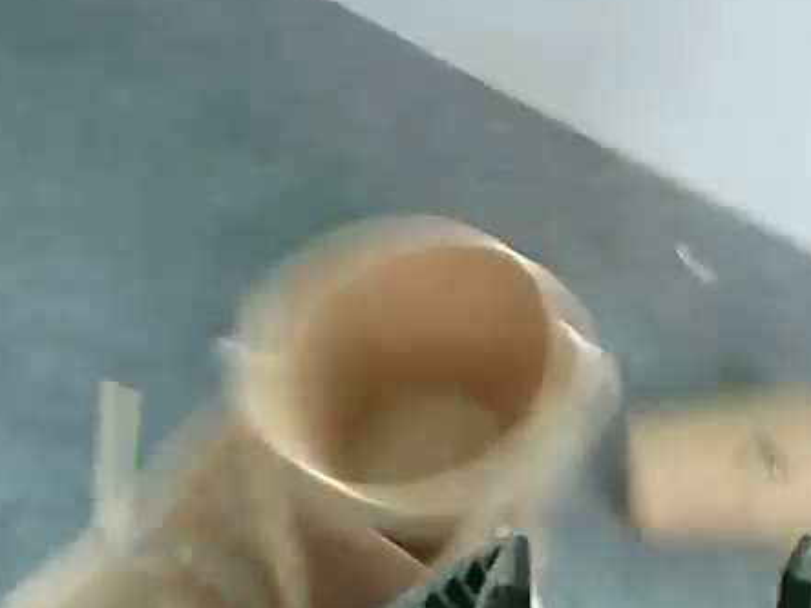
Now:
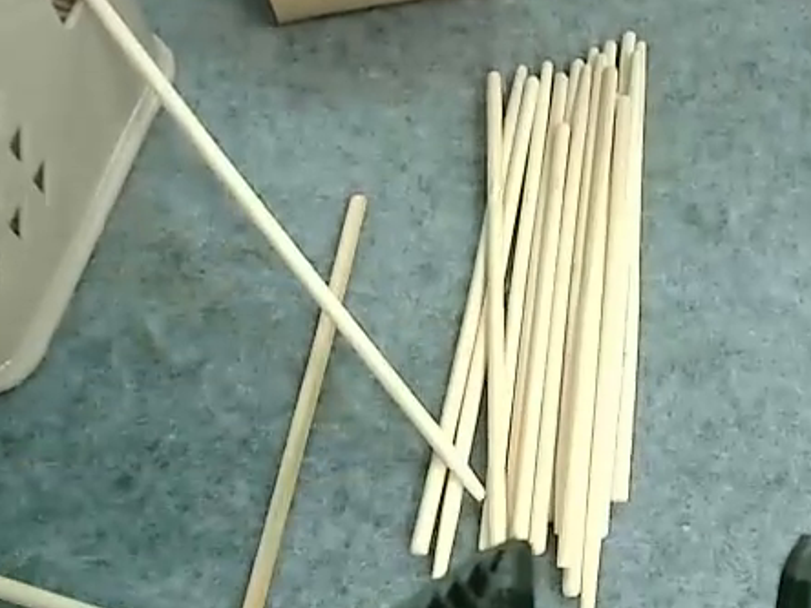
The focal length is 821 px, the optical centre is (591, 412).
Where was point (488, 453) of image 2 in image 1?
out of view
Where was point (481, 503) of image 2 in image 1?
out of view
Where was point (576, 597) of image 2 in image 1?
out of view
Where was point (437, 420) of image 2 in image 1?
out of view
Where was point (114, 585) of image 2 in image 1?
out of view
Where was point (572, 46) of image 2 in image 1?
out of view
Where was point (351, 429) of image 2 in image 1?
out of view
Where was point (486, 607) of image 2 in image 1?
on the gripper
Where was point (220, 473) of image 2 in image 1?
out of view
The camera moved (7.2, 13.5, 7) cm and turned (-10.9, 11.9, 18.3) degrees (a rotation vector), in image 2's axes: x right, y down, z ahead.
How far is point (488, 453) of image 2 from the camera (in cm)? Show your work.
Same point in image 1: out of view, so can't triangulate
Depth by eye ≈ 26.1 cm
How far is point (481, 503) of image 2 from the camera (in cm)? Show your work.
Same point in image 1: out of view, so can't triangulate
Depth by eye ≈ 25.9 cm
